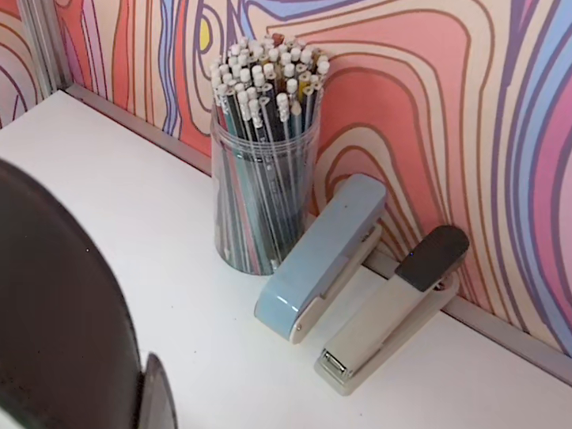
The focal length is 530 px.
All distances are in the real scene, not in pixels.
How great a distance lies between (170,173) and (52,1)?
11.14 inches

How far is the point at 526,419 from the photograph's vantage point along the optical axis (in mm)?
454

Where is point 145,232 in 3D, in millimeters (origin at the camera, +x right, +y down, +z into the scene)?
(-148, 17, 532)

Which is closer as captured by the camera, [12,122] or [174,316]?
[174,316]

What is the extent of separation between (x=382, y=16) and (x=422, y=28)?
30mm

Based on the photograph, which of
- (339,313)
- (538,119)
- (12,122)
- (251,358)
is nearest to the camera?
(538,119)

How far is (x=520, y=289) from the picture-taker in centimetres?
51.2

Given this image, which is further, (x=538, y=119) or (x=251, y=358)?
(x=251, y=358)

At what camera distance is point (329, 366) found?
448mm

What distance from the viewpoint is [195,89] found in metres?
0.59

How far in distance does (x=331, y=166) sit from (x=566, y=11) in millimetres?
219

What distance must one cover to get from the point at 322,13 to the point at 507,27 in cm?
13.4

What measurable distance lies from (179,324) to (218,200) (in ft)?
0.36

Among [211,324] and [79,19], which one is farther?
[79,19]

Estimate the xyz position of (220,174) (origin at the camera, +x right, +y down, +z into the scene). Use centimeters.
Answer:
(-6.0, -3.2, 45.4)

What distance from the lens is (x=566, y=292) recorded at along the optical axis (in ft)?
1.61

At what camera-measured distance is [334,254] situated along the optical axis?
46.9 cm

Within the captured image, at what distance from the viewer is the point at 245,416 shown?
425mm

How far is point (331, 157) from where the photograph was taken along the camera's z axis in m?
0.54

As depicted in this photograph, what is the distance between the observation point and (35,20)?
63.2 centimetres

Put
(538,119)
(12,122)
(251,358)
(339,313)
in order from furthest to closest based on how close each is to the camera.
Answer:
(12,122) > (339,313) > (251,358) > (538,119)

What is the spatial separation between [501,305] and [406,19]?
0.25m

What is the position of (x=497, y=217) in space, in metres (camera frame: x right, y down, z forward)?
(0.156, 0.001, 0.487)
